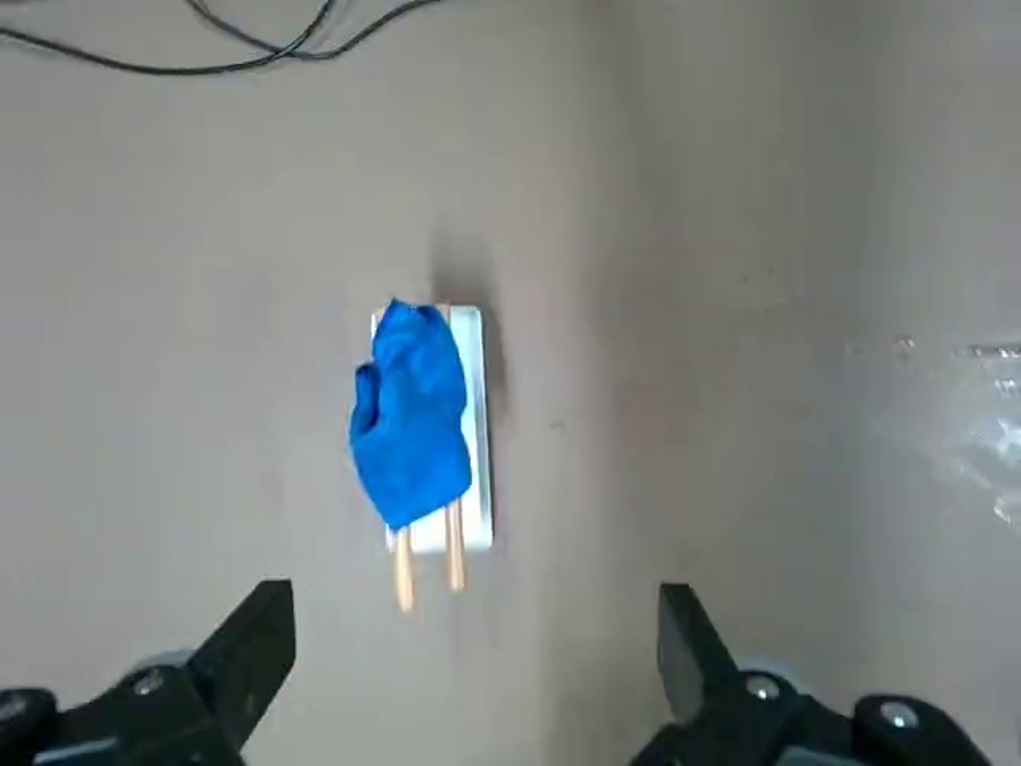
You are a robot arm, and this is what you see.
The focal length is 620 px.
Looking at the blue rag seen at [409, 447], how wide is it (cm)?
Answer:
8.2 centimeters.
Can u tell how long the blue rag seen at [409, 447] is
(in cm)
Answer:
16.3 centimeters.
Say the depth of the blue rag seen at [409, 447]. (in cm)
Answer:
44.3 centimeters.
